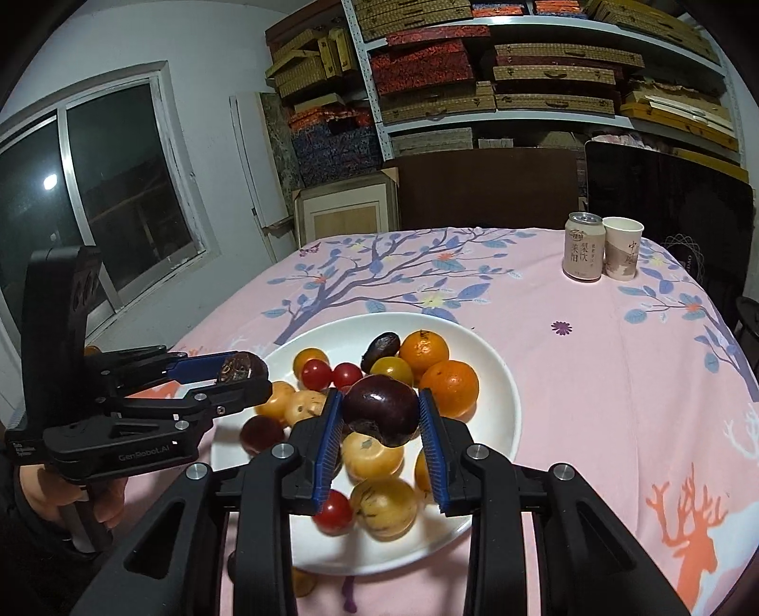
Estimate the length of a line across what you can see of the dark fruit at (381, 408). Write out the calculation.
True span ≈ 2.5 cm
Opposite edges: (369, 435), (396, 380)
Span in the image = √((396 - 369)² + (435 - 380)²) = 61 px
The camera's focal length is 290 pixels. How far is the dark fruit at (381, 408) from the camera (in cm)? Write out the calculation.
Depth = focal length × true span / span in the image = 290 × 2.5 / 61 = 11.9 cm
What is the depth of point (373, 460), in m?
0.18
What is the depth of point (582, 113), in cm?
74.4
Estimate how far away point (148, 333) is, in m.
1.00
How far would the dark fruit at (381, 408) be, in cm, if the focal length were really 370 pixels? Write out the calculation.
Depth = focal length × true span / span in the image = 370 × 2.5 / 61 = 15.2 cm
